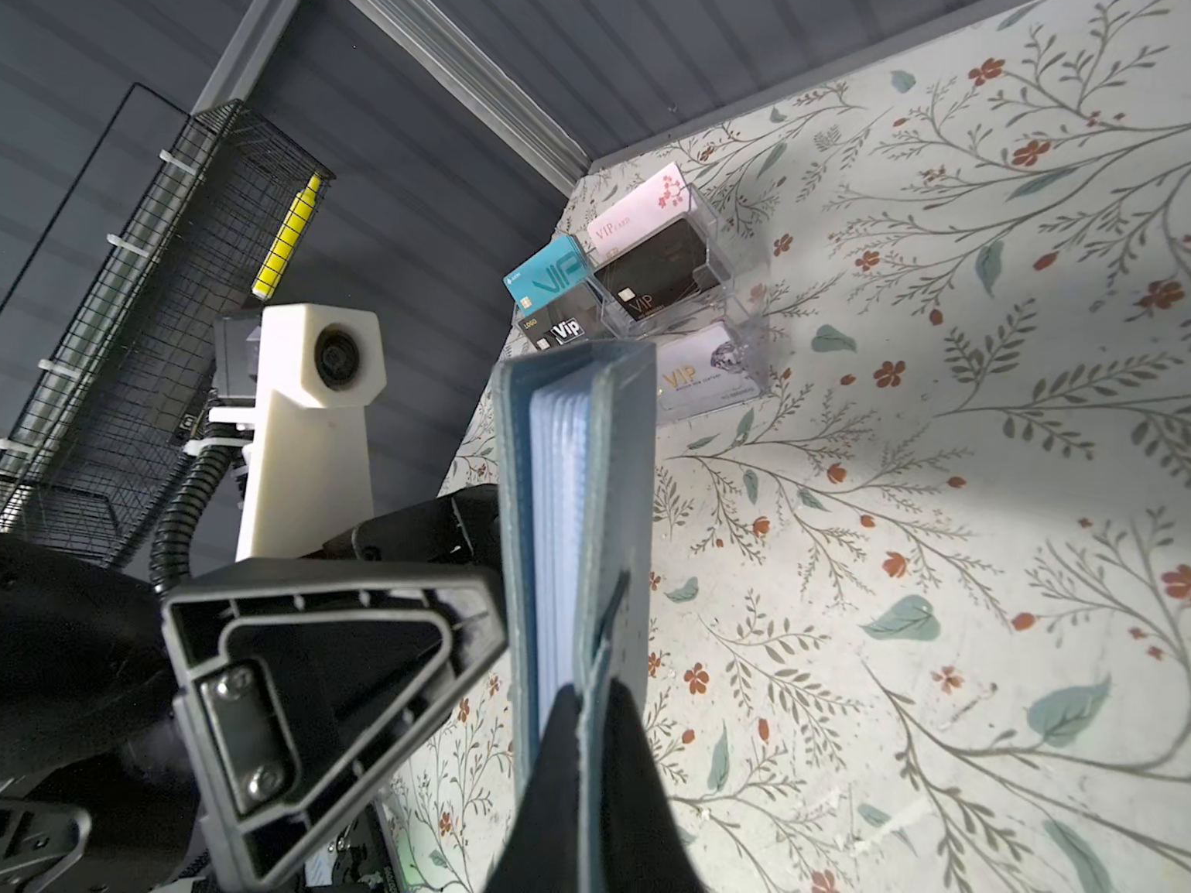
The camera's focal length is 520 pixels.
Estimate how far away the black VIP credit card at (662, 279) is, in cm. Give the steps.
Real size ≈ 4.7 cm
Endpoints: (640, 243), (675, 301)
Size in the image = √((675 − 640)² + (301 − 243)²) = 68 px
Depth = focal length × real size / size in the image = 520 × 4.7 / 68 = 35.9 cm
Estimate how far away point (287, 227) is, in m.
0.47
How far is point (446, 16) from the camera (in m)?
0.62
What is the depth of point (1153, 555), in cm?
19.5
